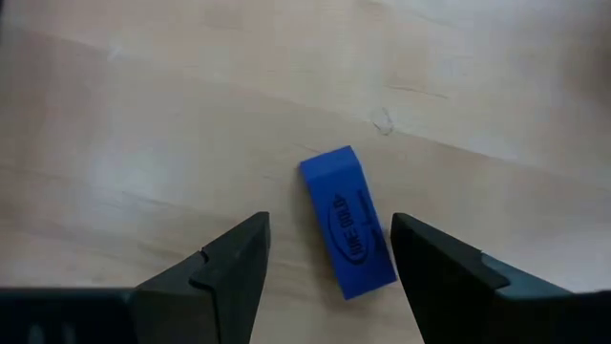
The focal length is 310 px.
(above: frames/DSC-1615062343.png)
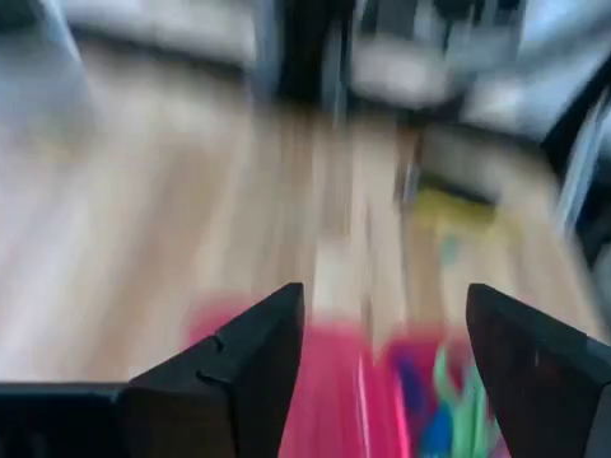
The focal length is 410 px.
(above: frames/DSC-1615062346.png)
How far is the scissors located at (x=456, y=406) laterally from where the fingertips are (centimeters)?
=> 7 centimeters right
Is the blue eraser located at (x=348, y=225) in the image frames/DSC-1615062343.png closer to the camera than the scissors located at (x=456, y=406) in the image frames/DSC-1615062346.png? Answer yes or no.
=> yes
